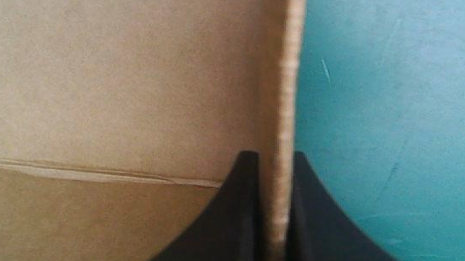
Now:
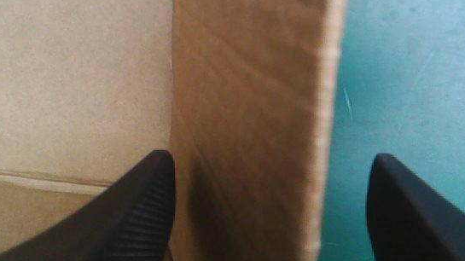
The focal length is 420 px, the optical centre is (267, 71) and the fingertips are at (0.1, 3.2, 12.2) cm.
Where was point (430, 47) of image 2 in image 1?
[397, 13]
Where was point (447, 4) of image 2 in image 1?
out of view
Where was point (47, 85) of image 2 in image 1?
[51, 80]
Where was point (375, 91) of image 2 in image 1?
[350, 59]
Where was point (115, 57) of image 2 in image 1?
[114, 52]
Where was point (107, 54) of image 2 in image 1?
[107, 49]
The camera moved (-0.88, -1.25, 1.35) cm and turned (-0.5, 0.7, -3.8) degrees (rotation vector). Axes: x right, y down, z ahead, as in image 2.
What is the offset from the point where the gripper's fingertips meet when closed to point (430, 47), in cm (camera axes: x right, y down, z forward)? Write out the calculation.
Same point in image 1: (397, 13)
Lens distortion: small
Without the rotation = (397, 13) rotated by (0.5, -0.7, 3.8) degrees = (395, 18)
Parallax in x = 395 − 430 = -35 px
Pixels from centre = 395 − 267 = 128 px
Depth = (focal length × move right − pixels from centre × move ahead) ÷ parallax = (420 × (-0.88) − 128 × 1.35) ÷ (-35) = (-369.6 − 172.8) ÷ (-35) = -542.4 ÷ (-35) = 15.5 cm
Right of the camera = (x − centre x) × depth ÷ focal length = (430 − 267) × 15.5 ÷ 420 = 6.0 cm
Down from the camera = (y − centre y) × depth ÷ focal length = (47 − 71) × 15.5 ÷ 420 = -0.9 cm
From the fingertips = (right, down, depth) − fingertips = (6.0, -0.9, 15.5) − (0.1, 3.2, 12.2) = (5.9, -4.1, 3.3) cm
Would the fingertips close on that exact spot? no
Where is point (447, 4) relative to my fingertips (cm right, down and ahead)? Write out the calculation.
Same point in image 1: out of view, so can't triangulate
Estimated depth ≈ 15.4 cm
Right of the camera = (x − centre x) × depth ÷ focal length = (447 − 267) × 15.4 ÷ 420 = 6.6 cm
Down from the camera = (y − centre y) × depth ÷ focal length = (4 − 71) × 15.4 ÷ 420 = -2.5 cm
From the fingertips = (right, down, depth) − fingertips = (6.6, -2.5, 15.4) − (0.1, 3.2, 12.2) = (6.5, -5.7, 3.2) cm
Would the fingertips close on that exact spot? no
